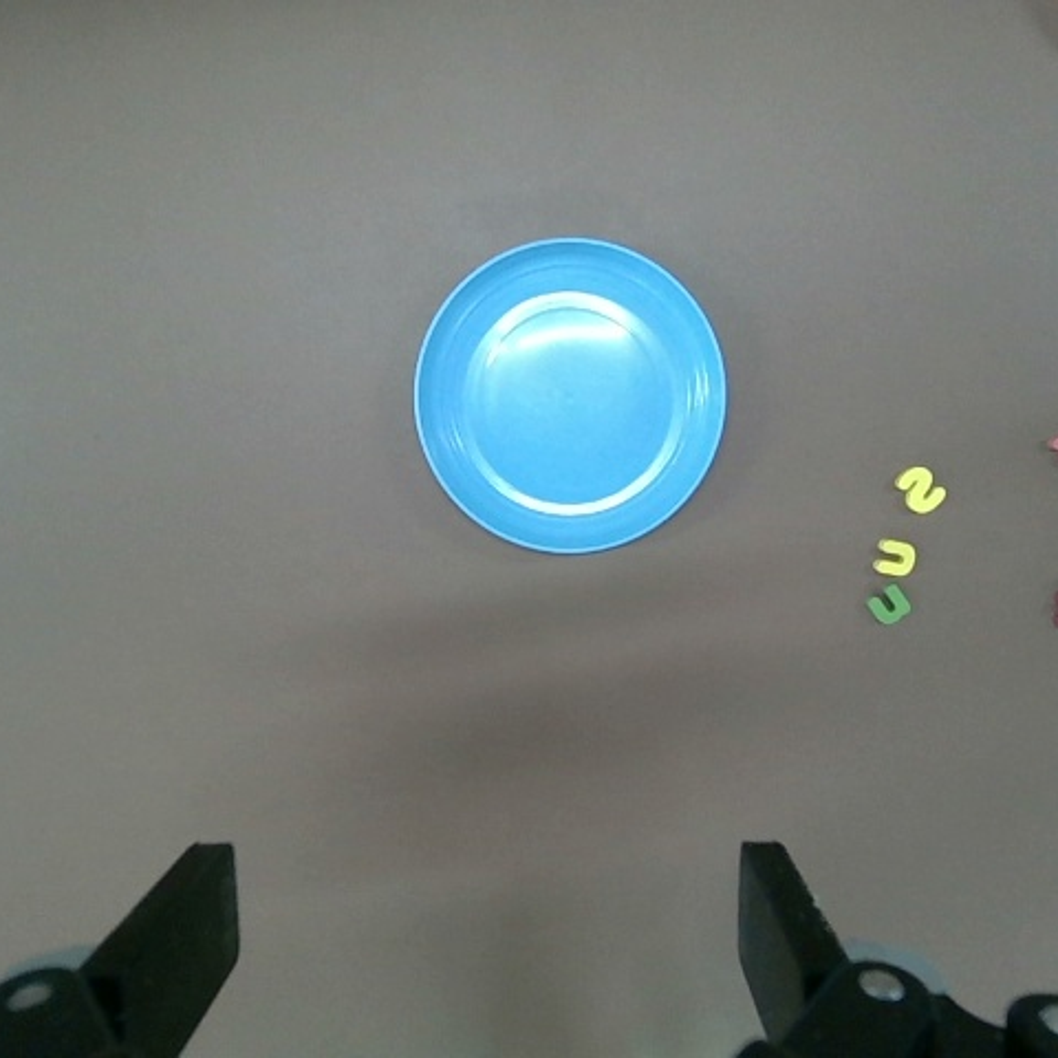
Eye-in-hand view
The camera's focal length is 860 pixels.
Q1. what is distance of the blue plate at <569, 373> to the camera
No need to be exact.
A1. It's 56 cm away.

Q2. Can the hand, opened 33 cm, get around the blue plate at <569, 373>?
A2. yes

